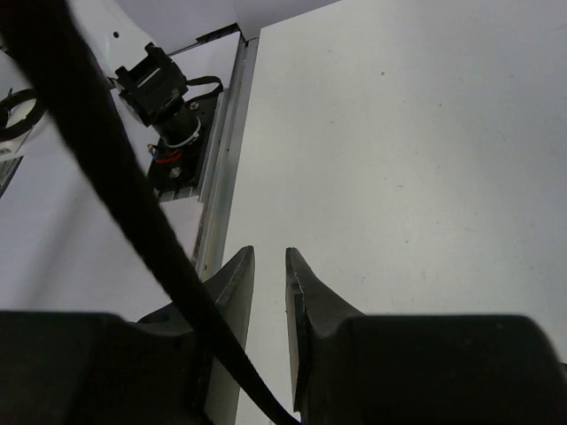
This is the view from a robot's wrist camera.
The distance between the lens and pixel x=29, y=224 is 59.0 cm.
Taking pixel x=227, y=135 as the reference, pixel x=190, y=59 is farther away by 17.4 cm.
Pixel x=469, y=152 is at a depth of 36.0 cm.
Pixel x=104, y=249 appears at a camera distance of 48.2 cm.
Straight-line distance, pixel x=29, y=224 to pixel x=469, y=152: 67.7 cm.
